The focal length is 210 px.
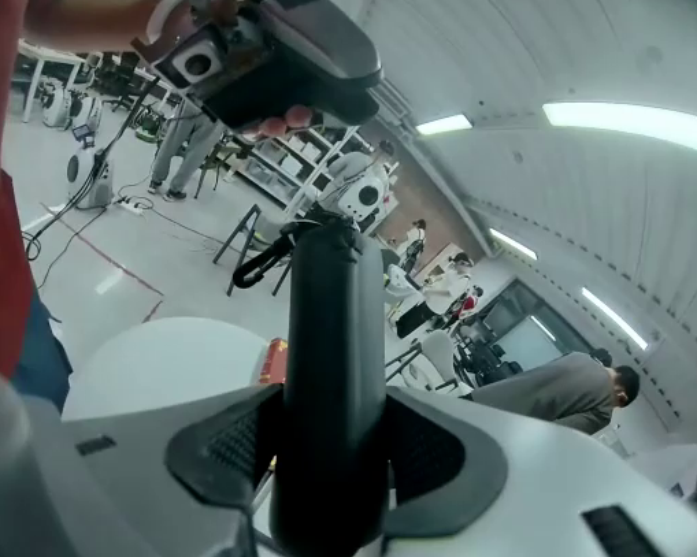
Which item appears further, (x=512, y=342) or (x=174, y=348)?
(x=512, y=342)

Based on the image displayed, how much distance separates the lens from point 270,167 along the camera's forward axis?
3284mm

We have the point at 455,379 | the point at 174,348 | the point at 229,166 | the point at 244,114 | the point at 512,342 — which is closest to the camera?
the point at 244,114

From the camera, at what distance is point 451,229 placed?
490.7 cm

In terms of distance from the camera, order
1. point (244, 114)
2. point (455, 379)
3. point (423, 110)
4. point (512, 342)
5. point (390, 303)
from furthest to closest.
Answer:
point (512, 342), point (423, 110), point (390, 303), point (455, 379), point (244, 114)

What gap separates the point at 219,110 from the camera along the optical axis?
112 millimetres

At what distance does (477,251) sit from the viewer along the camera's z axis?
207.15 inches

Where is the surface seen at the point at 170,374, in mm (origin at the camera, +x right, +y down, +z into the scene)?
(-308, 165, 264)

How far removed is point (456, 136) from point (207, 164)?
11.527 ft

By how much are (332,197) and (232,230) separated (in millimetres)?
1108

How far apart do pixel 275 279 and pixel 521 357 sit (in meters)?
5.047

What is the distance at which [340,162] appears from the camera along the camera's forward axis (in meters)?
1.967

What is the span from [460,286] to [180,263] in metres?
3.115

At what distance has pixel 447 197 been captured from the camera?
4.494m

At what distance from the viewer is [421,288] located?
113.73 inches

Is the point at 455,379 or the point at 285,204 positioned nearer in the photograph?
the point at 455,379

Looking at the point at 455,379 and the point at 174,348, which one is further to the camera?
the point at 455,379

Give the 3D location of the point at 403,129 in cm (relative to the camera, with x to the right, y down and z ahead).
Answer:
(105.9, -281.8, 340.2)

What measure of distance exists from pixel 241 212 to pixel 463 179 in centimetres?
426.8

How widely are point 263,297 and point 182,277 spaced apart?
65.5 centimetres

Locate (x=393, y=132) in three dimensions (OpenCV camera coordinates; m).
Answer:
(0.921, -2.901, 3.605)

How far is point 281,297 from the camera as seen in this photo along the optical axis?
1.807 m

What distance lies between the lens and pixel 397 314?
3286 millimetres
